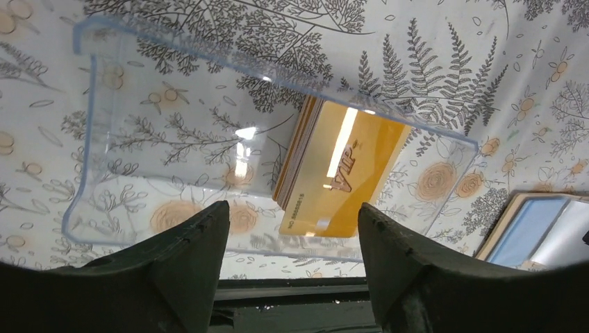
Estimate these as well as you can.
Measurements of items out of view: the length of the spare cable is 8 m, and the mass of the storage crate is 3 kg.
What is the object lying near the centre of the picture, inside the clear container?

A stack of cards

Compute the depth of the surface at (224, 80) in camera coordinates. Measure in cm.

17.5cm.

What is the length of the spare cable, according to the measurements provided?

The length of the spare cable is 8 m.

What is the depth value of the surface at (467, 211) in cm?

Depth: 29.6cm.

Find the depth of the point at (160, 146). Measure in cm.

Around 18.2cm.

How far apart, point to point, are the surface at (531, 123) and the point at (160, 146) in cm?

Straight line: 30.5cm.

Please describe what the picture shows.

A dark two-fingered gripper is positioned over a transparent plastic tray holding a stack of cards with a golden-yellow card on top, all on a white cloth with a botanical print.

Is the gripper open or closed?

The gripper is open.

